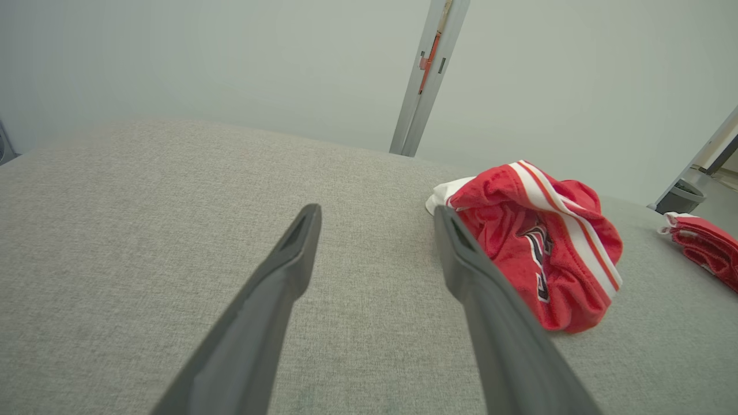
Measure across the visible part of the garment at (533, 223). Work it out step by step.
True size ≈ 13.3 cm
Opposite edges: (483, 172), (611, 301)
Size in the image = sqrt((611 - 483)^2 + (301 - 172)^2) = 182 px
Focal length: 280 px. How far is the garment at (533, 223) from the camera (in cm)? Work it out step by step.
Depth = focal length * true size / size in the image = 280 * 13.3 / 182 = 20.5 cm
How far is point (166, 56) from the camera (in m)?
0.60
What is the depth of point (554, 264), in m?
0.21
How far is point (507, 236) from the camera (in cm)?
22.4
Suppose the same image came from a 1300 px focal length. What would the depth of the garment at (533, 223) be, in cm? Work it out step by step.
Depth = focal length * true size / size in the image = 1300 * 13.3 / 182 = 95.0 cm
